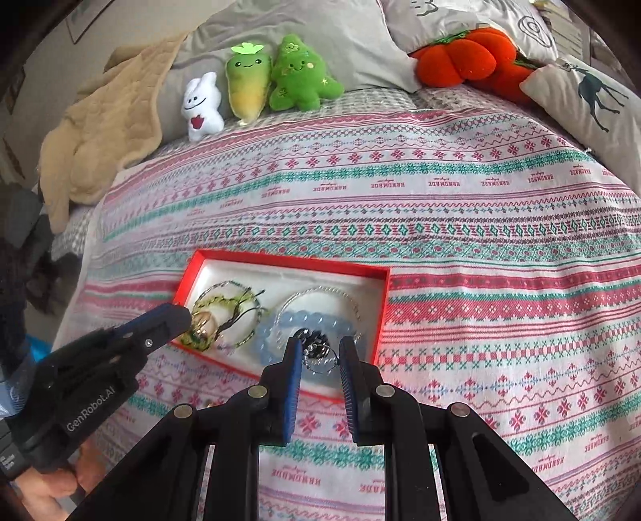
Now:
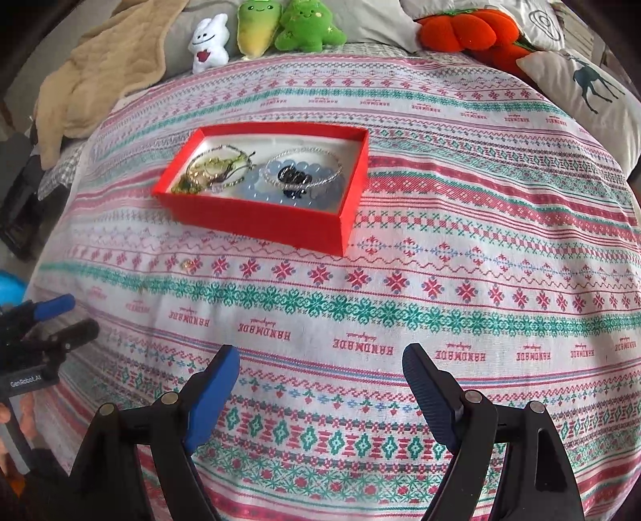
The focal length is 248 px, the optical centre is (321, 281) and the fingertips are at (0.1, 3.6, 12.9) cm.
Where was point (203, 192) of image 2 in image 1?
[213, 351]
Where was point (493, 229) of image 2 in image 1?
[521, 345]
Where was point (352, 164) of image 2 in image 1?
[375, 319]
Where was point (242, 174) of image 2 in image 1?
[252, 324]
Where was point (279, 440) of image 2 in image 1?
out of view
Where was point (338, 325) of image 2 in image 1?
[364, 473]
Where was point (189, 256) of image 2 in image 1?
[211, 397]
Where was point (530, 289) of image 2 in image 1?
[552, 401]
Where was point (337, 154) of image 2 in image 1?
[355, 297]
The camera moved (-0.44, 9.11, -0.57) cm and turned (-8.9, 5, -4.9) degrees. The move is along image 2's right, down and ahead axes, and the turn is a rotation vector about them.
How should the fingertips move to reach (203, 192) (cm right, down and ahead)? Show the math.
Same point in image 1: (213, 351)
Lens distortion: too large to triangulate
Depth by eye ≈ 18.2 cm
Right of the camera ≈ -9.9 cm
Down from the camera ≈ -7.5 cm
From the fingertips = (right, down, depth) - fingertips = (-9.9, -7.5, 18.2) - (0.1, 3.6, 12.9) = (-10.0, -11.1, 5.3) cm
Is that point where the fingertips would close? no
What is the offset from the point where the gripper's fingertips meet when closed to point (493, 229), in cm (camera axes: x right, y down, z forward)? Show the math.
Same point in image 1: (521, 345)
Lens distortion: too large to triangulate
Depth by eye ≈ 18.3 cm
Right of the camera ≈ 15.7 cm
Down from the camera ≈ -4.8 cm
From the fingertips = (right, down, depth) - fingertips = (15.7, -4.8, 18.3) - (0.1, 3.6, 12.9) = (15.6, -8.4, 5.4) cm
Is that point where the fingertips would close? no
